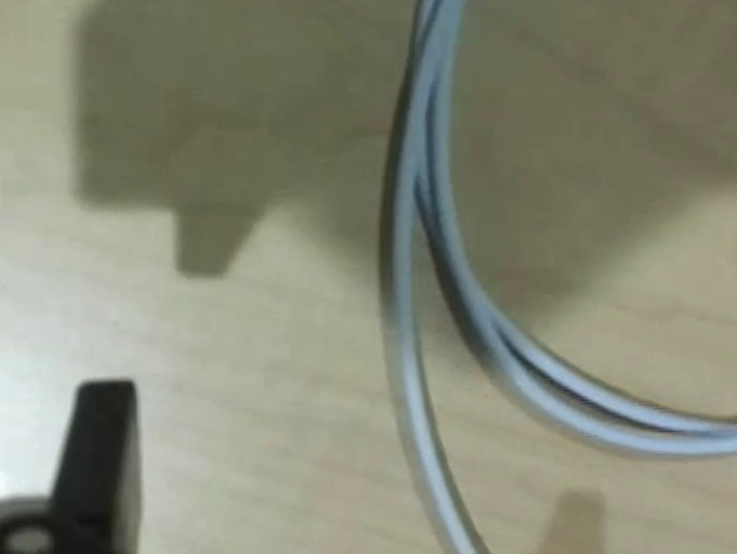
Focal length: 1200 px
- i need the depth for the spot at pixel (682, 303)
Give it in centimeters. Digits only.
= 21.5
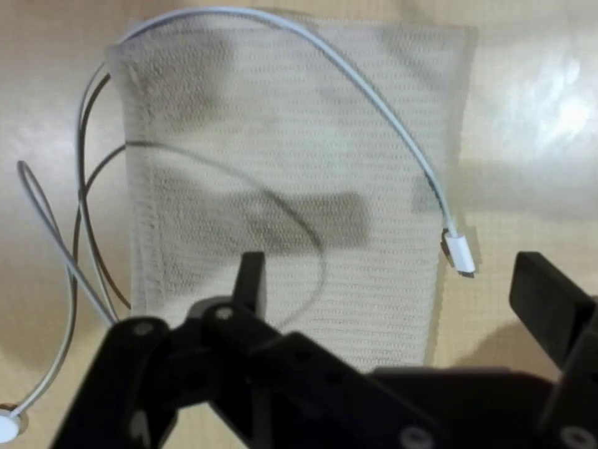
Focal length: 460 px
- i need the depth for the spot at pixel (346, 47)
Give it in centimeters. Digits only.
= 24.3
